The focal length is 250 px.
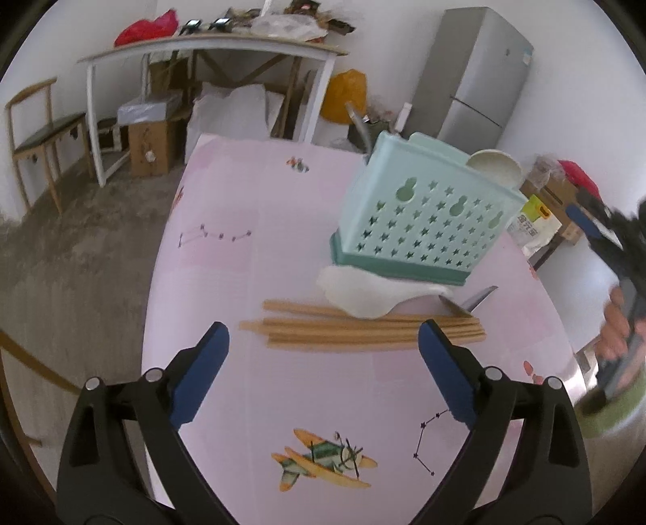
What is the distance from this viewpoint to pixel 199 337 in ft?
0.54

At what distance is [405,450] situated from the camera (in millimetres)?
137

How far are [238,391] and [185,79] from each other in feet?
6.86

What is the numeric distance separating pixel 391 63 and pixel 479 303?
219.0cm

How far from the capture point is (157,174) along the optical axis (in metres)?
1.06

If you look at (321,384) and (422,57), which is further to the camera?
(422,57)

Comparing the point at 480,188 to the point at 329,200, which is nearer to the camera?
the point at 480,188

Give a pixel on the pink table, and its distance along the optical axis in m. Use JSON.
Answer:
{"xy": [250, 202], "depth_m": 0.293}

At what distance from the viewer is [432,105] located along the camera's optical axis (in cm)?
156.4

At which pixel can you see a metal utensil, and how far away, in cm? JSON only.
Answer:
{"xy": [472, 301], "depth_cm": 27.5}

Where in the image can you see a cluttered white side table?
(210, 45)

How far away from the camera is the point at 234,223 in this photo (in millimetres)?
260

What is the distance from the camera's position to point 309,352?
0.596 feet

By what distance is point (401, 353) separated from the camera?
20.0 cm

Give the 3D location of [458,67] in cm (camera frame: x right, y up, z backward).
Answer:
(99.1, 140.2, -120.7)

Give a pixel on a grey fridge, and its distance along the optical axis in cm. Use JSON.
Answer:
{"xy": [477, 77], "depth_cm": 113.8}

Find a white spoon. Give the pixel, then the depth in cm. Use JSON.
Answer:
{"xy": [359, 291], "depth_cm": 23.3}

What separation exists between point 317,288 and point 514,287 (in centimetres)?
34.9

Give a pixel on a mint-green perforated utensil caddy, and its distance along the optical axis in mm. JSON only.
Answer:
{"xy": [424, 214], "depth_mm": 208}

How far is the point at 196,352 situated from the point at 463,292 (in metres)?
0.31

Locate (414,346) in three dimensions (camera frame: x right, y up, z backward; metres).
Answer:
(0.084, -0.082, -0.208)

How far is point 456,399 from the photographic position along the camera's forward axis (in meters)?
0.07

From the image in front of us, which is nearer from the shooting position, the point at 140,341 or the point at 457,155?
the point at 457,155
